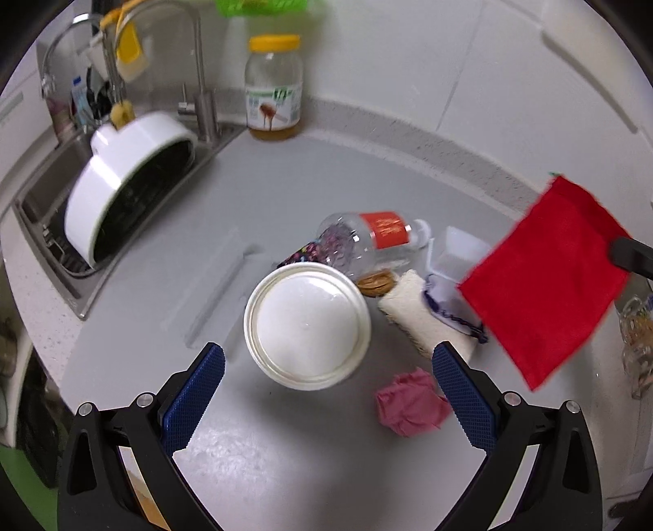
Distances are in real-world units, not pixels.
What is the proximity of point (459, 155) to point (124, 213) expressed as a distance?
511 mm

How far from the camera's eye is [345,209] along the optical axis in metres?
0.291

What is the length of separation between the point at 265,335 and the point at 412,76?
0.390m

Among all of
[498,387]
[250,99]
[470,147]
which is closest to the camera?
[498,387]

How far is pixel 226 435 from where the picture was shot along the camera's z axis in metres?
0.158

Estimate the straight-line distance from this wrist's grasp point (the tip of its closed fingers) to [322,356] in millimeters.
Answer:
58

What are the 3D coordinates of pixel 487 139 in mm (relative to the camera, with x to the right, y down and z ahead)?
(253, -218, 300)

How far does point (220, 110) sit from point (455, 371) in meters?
0.563

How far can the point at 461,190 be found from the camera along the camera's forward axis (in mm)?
353

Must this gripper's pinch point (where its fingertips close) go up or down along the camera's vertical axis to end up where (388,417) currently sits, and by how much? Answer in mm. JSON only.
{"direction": "down", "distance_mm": 72}

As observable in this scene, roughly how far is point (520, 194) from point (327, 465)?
487 mm

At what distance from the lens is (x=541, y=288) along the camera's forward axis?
4.44 inches

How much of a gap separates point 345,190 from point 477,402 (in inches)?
11.38

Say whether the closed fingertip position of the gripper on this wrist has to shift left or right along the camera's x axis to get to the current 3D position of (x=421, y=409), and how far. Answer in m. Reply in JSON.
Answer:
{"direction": "right", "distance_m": 0.068}

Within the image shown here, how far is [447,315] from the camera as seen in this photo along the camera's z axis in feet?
0.665

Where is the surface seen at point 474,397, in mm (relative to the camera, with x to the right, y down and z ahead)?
(50, 42, 68)

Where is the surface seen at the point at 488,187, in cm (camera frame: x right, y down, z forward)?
(28.2, -15.6, 35.8)

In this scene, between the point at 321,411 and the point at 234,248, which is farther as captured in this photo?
the point at 234,248

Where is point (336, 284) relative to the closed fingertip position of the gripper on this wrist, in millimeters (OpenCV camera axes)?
(6, -29, 55)

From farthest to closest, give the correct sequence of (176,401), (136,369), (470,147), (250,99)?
(470,147) → (250,99) → (136,369) → (176,401)

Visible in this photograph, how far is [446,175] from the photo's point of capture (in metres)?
0.368

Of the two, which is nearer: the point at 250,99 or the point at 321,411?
the point at 321,411

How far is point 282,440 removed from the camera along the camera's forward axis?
16.4cm

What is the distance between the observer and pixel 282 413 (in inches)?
6.90

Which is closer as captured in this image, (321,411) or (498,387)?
(321,411)

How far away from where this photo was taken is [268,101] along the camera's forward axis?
0.943ft

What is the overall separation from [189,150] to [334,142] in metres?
0.230
